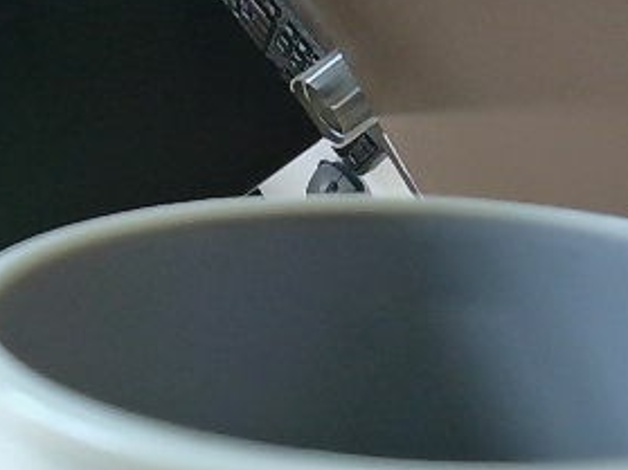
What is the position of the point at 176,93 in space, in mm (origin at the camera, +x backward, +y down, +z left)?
(-668, -91, 88)

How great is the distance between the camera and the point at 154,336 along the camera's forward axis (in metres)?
0.146

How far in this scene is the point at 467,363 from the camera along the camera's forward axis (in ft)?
0.508

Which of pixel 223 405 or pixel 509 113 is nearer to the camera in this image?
pixel 223 405

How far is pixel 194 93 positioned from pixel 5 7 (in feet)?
0.447

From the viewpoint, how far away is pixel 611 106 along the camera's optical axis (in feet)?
1.550

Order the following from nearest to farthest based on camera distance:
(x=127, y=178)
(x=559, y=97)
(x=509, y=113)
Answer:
(x=559, y=97) < (x=509, y=113) < (x=127, y=178)

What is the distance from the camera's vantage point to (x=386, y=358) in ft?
0.506

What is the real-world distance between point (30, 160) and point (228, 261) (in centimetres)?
52.8

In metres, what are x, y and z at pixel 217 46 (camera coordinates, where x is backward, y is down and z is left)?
(-0.681, -0.123, 0.063)

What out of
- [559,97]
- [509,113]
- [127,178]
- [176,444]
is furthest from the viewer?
[127,178]

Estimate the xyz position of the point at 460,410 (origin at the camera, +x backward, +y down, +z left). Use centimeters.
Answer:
(-15.8, 2.7, -2.2)

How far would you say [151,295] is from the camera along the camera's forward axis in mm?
146

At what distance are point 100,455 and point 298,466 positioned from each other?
0.057 feet

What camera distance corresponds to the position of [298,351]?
0.498 feet

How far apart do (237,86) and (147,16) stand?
7.6 centimetres

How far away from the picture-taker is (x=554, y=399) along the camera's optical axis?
15.4 cm

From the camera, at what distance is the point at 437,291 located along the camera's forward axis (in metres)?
0.152

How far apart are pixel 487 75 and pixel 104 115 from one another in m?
0.252

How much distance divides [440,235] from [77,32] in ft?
1.859

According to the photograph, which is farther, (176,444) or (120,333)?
(120,333)

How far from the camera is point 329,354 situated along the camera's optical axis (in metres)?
0.153

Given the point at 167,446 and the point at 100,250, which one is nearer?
the point at 167,446
